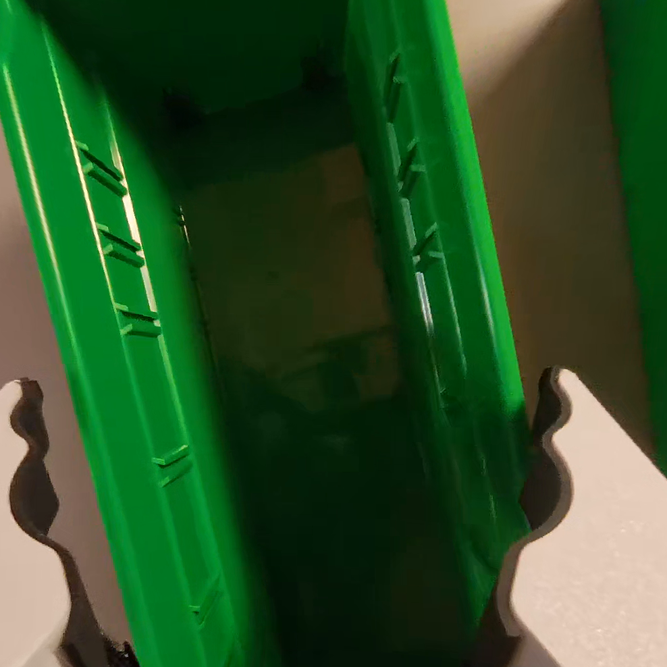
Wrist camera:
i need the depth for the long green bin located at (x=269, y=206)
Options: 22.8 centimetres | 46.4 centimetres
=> 22.8 centimetres
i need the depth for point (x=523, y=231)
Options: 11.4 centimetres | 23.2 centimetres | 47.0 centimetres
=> 23.2 centimetres
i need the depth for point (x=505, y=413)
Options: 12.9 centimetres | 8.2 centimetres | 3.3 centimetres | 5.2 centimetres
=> 12.9 centimetres
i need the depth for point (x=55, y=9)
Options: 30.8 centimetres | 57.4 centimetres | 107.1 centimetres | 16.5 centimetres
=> 16.5 centimetres
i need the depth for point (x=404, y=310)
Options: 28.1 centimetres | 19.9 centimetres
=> 19.9 centimetres
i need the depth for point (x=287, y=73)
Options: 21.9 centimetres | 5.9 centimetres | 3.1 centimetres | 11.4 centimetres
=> 21.9 centimetres
